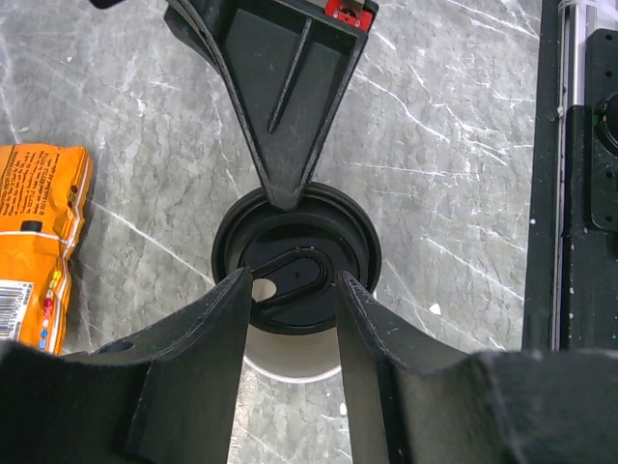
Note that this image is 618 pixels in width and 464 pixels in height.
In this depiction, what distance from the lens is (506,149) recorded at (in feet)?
1.111

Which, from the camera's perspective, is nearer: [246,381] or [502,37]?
[246,381]

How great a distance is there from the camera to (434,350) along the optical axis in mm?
74

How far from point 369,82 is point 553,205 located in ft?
0.651

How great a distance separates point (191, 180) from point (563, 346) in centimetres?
33.6

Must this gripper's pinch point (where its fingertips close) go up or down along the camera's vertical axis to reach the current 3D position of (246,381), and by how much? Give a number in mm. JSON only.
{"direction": "down", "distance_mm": 95}

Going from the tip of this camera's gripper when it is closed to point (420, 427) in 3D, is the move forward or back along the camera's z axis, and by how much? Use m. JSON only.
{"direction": "back", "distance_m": 0.099}

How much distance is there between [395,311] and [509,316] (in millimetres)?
94

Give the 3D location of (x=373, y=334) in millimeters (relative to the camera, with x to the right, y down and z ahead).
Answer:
(15, 23, 85)

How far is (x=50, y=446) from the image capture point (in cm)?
4.1

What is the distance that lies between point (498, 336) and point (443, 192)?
0.126m

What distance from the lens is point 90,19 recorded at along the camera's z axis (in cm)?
35.5

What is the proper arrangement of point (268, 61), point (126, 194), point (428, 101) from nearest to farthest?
point (268, 61) < point (126, 194) < point (428, 101)

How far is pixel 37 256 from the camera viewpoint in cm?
24.9

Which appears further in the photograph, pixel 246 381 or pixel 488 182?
pixel 488 182

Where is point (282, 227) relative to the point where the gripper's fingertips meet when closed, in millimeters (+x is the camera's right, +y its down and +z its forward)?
(-6, -21, 23)

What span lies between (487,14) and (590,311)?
0.960ft

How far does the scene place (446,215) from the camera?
1.060 ft

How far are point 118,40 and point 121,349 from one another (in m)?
0.373

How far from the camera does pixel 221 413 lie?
0.338 feet

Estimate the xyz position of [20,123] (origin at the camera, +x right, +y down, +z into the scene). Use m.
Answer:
(-0.253, -0.098, 0.330)

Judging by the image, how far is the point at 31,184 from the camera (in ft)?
0.861

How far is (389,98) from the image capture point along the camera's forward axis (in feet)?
1.134

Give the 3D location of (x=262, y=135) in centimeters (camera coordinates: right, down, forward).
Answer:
(-2.0, -4.3, 16.4)

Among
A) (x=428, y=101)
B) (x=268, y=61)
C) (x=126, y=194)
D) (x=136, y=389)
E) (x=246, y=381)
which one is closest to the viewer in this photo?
(x=136, y=389)

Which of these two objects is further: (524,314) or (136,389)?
(524,314)

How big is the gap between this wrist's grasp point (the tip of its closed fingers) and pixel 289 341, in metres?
0.052
